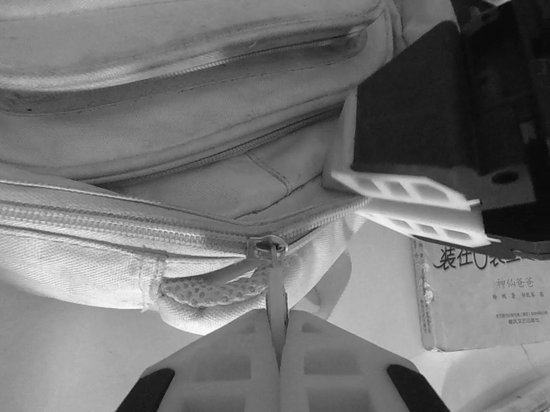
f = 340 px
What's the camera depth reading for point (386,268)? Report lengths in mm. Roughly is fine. 218 millimetres
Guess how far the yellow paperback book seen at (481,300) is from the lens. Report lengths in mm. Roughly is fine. 221 millimetres
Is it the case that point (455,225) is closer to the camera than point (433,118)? nope
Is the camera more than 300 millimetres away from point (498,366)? nope
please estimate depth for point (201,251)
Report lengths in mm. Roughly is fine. 105 millimetres
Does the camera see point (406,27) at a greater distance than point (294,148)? yep
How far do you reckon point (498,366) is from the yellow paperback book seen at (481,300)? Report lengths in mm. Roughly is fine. 52 millimetres
